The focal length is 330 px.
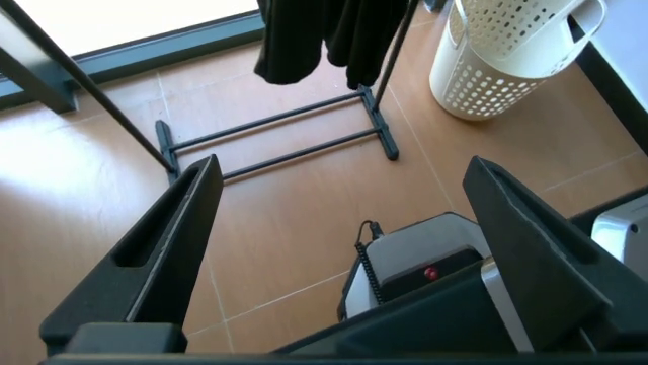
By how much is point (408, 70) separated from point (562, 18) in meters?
0.520

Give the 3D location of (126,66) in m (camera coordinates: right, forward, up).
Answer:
(-0.744, 1.246, 0.443)

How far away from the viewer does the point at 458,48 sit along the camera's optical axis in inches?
39.57

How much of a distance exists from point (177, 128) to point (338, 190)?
2.108 feet

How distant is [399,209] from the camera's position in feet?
3.768

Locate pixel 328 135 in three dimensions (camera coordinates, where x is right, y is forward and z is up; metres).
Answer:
(0.031, 1.224, 0.174)

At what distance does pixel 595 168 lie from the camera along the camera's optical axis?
4.041ft

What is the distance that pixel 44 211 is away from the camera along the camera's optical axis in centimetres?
110.9

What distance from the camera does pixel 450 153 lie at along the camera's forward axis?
48.30 inches

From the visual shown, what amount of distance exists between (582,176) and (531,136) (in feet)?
0.778

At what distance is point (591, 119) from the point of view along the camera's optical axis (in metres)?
1.298

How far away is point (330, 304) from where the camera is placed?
40.39 inches

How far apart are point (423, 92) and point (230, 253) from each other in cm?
95.1

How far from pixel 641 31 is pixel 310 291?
58.05 inches

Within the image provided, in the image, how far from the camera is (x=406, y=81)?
1.317 m

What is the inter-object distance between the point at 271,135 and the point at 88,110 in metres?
0.712

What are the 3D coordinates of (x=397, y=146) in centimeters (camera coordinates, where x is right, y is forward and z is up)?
(28.8, 122.4, 13.2)

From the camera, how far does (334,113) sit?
1255 millimetres
